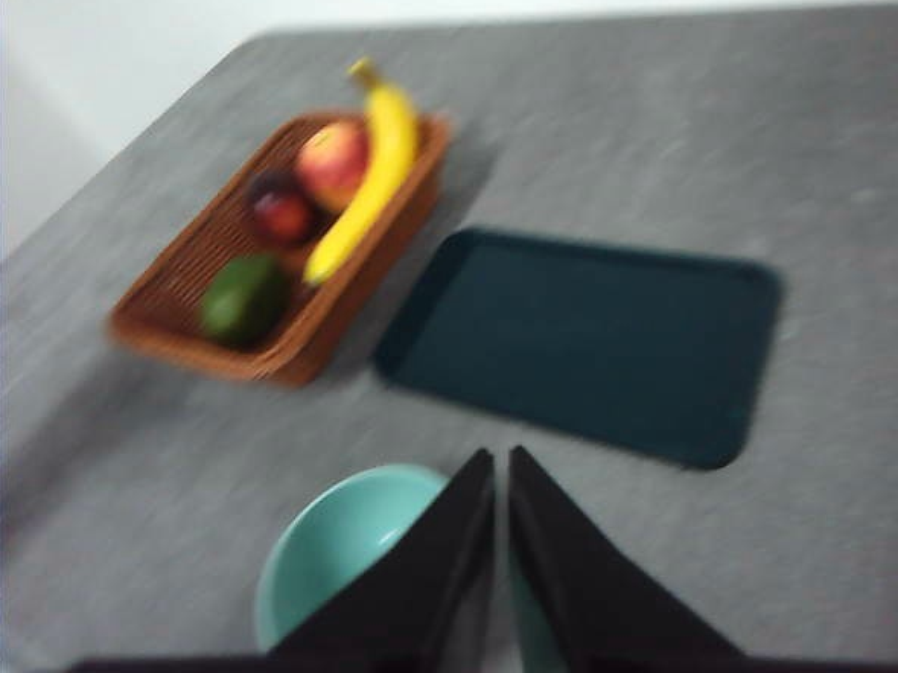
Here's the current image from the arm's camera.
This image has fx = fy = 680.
Which edge of the image, right or left, is the gripper closer to than the avocado at x=244, y=300 is?
(A) left
(B) right
B
Suppose a half-photo thumbnail must include the avocado at x=244, y=300. Which half, left or right, should it show?
(A) left
(B) right
A
